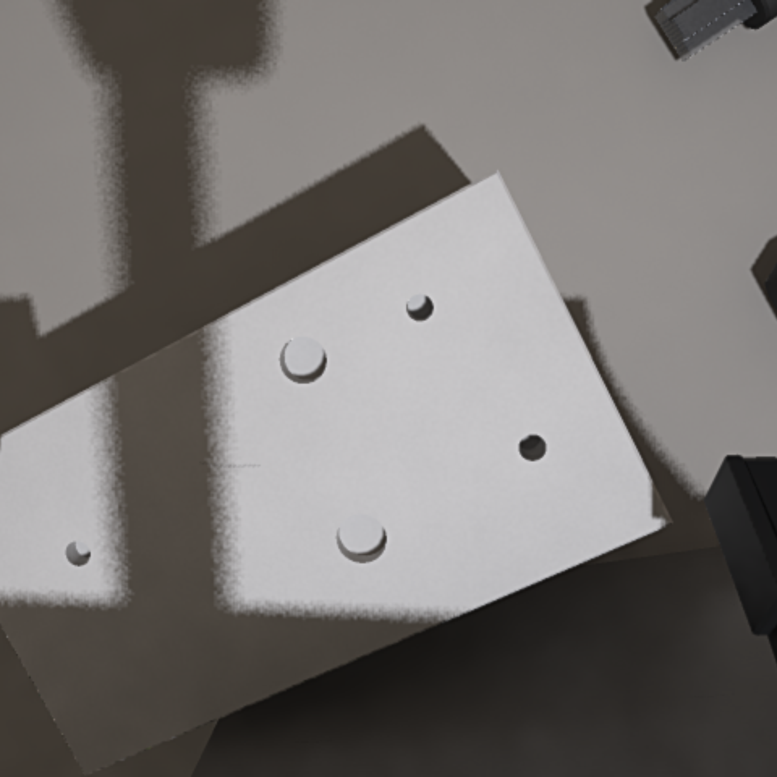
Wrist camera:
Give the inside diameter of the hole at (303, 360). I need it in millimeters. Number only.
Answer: 8
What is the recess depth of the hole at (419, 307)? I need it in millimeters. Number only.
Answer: 7
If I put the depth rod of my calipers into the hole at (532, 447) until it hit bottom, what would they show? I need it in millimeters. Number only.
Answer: 9
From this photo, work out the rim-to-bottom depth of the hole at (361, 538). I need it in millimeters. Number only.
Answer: 4
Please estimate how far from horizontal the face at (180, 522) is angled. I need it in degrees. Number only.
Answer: 0
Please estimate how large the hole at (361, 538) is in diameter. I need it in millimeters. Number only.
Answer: 9
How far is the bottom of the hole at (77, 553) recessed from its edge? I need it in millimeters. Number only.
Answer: 4
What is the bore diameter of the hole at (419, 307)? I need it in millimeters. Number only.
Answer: 4
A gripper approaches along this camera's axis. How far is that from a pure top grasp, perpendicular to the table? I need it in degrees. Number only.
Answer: 9
